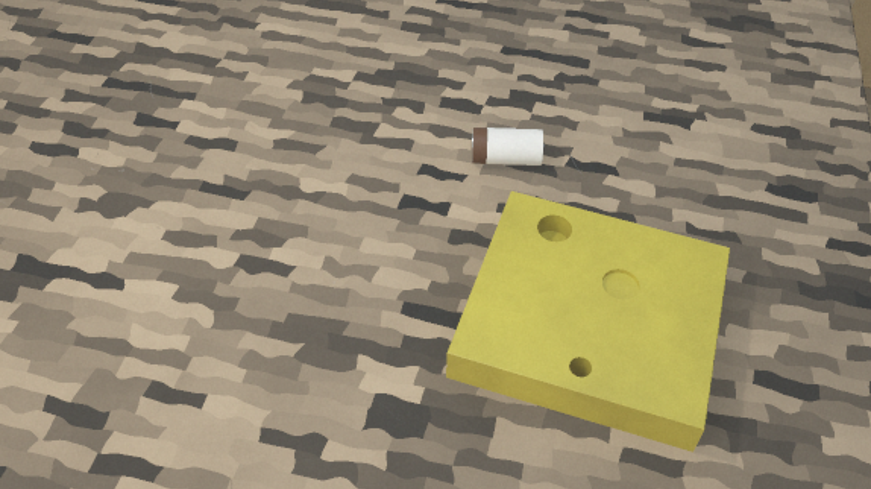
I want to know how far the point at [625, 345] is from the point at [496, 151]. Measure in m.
Around 0.18 m
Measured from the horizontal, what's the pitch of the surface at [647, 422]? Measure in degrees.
Around 90°
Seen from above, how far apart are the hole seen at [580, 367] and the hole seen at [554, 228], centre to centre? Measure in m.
Around 0.10 m
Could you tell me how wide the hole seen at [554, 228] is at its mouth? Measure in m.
Around 0.02 m
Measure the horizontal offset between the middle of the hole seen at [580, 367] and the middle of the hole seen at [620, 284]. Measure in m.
Around 0.07 m
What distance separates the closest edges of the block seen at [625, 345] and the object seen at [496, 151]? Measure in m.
Around 0.04 m
